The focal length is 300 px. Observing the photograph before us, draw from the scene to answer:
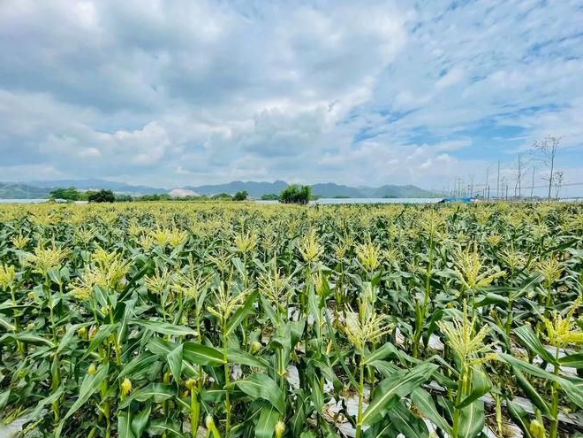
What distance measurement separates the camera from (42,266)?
279 centimetres

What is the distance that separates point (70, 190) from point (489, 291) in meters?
76.4

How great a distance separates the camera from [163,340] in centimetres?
181

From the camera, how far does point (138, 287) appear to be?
9.42ft

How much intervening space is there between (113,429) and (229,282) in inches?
66.5

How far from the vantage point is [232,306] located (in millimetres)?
1609

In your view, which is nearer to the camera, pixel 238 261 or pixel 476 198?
pixel 238 261

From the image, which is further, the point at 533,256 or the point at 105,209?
the point at 105,209

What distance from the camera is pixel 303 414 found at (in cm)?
176

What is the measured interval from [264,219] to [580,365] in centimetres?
910

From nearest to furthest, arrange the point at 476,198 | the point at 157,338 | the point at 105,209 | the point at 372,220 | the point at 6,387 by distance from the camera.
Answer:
the point at 157,338 → the point at 6,387 → the point at 372,220 → the point at 105,209 → the point at 476,198

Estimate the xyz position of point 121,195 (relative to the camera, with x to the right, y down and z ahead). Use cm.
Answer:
(-3430, -477, 6002)

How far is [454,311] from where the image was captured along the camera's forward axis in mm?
1965

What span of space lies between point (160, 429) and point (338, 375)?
70.3 inches

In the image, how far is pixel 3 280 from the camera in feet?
8.65

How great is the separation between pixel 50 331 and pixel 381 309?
13.9ft

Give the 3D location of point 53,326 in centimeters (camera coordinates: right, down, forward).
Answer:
(-185, 84, 231)

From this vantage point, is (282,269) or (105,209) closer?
(282,269)

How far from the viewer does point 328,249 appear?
22.2 ft

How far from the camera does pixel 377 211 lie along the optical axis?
483 inches

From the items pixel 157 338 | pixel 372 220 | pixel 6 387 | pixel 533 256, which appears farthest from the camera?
pixel 372 220

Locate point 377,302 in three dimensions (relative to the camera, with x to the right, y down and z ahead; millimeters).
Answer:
(1142, 1104, 3949)

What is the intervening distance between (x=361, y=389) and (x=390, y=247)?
348 cm
